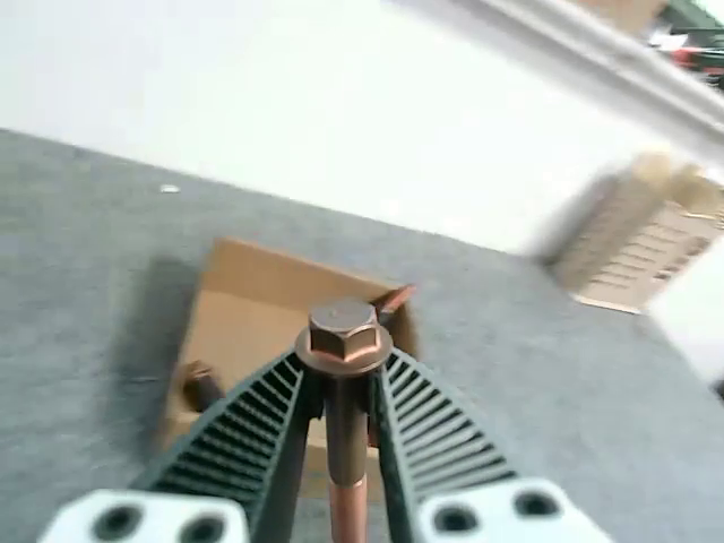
Query: What is the depth value of point (308, 197)?
[A] 52.9 centimeters
[B] 80.6 centimeters
Result: [A]
Query: What's the 3D distance point (352, 339) to point (401, 476)?
[A] 15.7 centimeters
[B] 7.3 centimeters
[C] 3.4 centimeters
Result: [C]
Query: how much behind point (352, 339) is point (121, 248)
[A] 51.9 centimeters
[B] 27.3 centimeters
[C] 98.8 centimeters
Result: [B]
Query: Now find how far point (247, 393) is from point (308, 197).
[A] 70.3 centimeters
[B] 113.4 centimeters
[C] 43.6 centimeters
[D] 183.1 centimeters
Result: [C]
